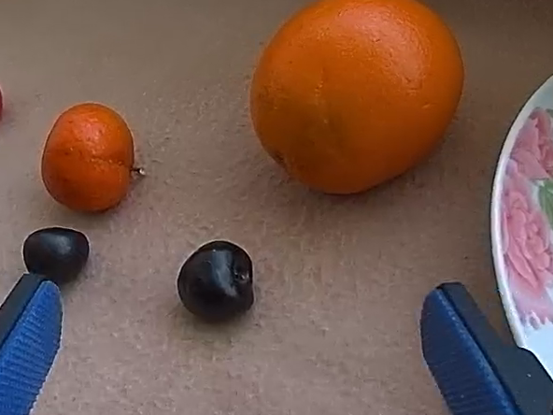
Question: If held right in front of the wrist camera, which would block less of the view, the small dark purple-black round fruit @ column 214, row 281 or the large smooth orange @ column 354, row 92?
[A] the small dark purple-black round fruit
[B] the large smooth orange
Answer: A

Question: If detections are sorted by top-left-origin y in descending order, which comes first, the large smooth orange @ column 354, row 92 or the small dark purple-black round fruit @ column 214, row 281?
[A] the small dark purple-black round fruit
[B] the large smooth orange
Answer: A

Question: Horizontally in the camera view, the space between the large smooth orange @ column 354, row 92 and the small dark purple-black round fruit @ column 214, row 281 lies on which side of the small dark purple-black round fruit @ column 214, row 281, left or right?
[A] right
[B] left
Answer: A

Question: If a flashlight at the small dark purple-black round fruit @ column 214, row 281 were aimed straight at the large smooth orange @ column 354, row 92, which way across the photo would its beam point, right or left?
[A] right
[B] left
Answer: A

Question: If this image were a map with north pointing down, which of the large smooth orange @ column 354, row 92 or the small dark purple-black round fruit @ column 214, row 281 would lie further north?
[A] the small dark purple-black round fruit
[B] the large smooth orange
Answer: A

